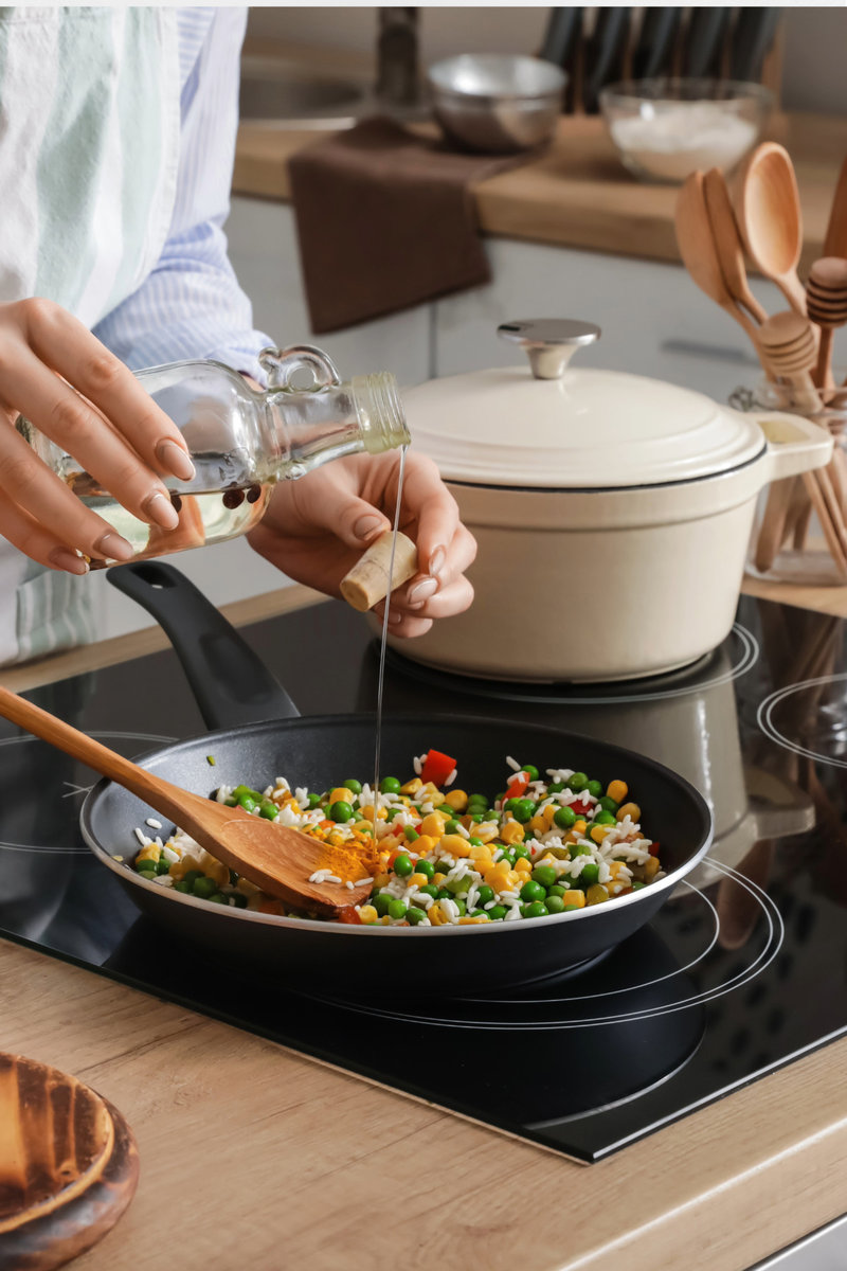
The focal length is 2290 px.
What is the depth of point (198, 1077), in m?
0.87
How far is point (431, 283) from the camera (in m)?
2.16
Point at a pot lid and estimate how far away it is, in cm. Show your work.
Location: (572, 422)
Edges: (404, 405), (762, 437)
Size in pixels = √((762 - 404)² + (437 - 405)²) = 359 px
Physical size ≈ 18.6 cm
Depth = focal length · physical size / size in pixels = 2290 · 18.6 / 359 = 118.6 cm
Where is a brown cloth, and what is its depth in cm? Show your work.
Location: (385, 222)
Edges: (306, 293), (522, 157)
Size in pixels = √((522 - 306)² + (293 - 157)²) = 255 px
Physical size ≈ 24.7 cm
Depth = focal length · physical size / size in pixels = 2290 · 24.7 / 255 = 221.8 cm
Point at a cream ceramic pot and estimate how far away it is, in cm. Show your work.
Location: (594, 509)
Edges: (396, 643), (827, 460)
Size in pixels = √((827 - 396)² + (643 - 460)²) = 468 px
Physical size ≈ 24.1 cm
Depth = focal length · physical size / size in pixels = 2290 · 24.1 / 468 = 117.9 cm
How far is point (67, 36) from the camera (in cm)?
115.7
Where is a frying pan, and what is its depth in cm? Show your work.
Location: (339, 761)
Edges: (157, 750), (654, 913)
Size in pixels = √((654 - 157)² + (913 - 750)²) = 523 px
Physical size ≈ 22.7 cm
Depth = focal length · physical size / size in pixels = 2290 · 22.7 / 523 = 99.4 cm
